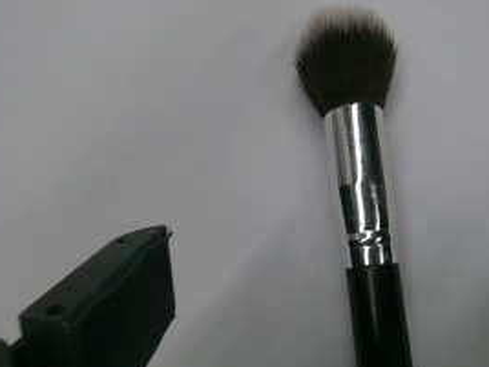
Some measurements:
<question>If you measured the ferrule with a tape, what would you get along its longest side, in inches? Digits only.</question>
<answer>2.0</answer>
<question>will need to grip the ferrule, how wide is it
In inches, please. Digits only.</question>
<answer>0.6</answer>
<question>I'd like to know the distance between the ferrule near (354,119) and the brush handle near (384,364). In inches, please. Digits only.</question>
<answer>2.9</answer>
